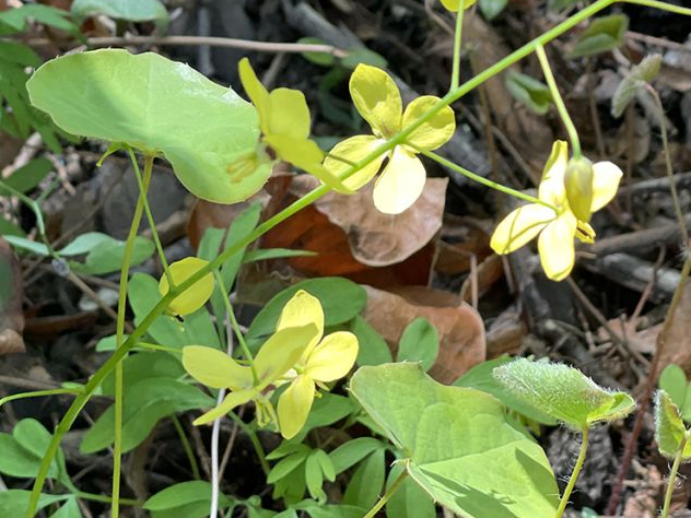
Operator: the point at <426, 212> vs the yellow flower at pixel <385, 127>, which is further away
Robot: Depth comparison of the point at <426, 212> and the yellow flower at pixel <385, 127>: the farther is the point at <426, 212>.
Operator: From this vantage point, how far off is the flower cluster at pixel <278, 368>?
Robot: The estimated depth of the flower cluster at pixel <278, 368> from the camera is 233 millimeters.
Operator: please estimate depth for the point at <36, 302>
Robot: The point at <36, 302> is at a depth of 354 millimeters.
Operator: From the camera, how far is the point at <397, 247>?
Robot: The point at <397, 247> is at a depth of 333 millimeters.
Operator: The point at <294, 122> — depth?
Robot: The camera's distance to the point at <294, 122> comes out to 213 millimeters.
